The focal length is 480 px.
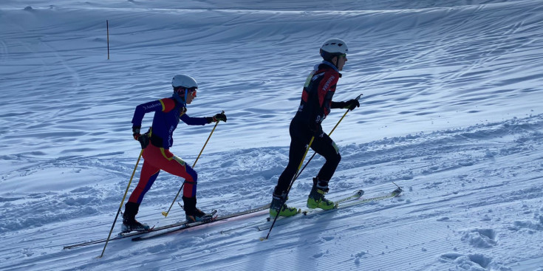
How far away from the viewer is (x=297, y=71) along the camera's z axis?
54.3ft

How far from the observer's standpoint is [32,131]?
10.4m

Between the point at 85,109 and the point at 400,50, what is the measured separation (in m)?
11.9

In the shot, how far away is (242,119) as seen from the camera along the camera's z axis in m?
11.0

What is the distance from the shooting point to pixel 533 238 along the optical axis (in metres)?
4.07

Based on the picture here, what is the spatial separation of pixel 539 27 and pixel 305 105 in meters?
18.5

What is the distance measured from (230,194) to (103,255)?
1895 mm

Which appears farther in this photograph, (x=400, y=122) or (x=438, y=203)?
(x=400, y=122)

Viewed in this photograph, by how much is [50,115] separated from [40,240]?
26.2 ft

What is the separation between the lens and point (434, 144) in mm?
7145

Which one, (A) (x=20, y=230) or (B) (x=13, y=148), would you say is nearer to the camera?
(A) (x=20, y=230)

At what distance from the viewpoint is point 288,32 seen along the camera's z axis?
22.8m

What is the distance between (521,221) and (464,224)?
0.50 m

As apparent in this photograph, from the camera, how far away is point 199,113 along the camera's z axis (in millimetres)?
11922

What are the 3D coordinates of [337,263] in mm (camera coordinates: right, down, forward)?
(558, 1073, 4055)

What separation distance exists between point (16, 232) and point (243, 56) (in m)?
15.1

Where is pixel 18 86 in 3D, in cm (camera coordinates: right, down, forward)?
(-820, -158, 1563)

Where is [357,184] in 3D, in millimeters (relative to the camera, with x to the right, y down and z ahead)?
(1084, 612, 6059)

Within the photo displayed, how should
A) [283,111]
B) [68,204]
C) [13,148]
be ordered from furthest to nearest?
[283,111]
[13,148]
[68,204]

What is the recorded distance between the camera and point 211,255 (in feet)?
14.3

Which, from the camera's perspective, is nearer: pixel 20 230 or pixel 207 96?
pixel 20 230

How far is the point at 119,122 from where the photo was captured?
11.1 m

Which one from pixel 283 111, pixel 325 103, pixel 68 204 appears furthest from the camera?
pixel 283 111
